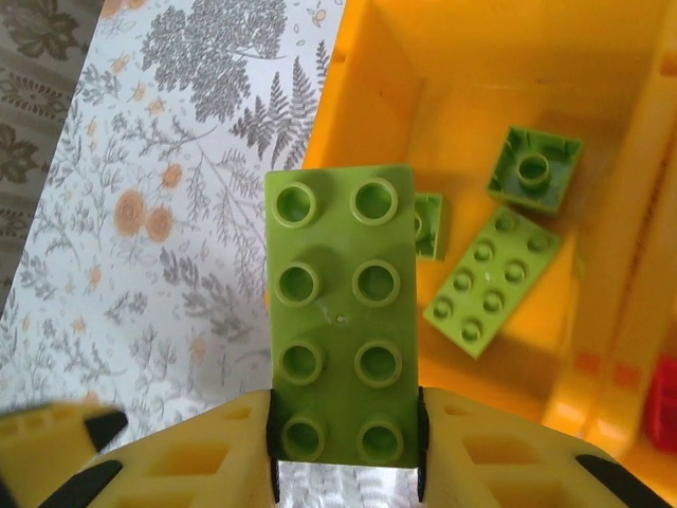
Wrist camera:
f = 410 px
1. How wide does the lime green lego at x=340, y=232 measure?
My estimate is 3.0 centimeters.
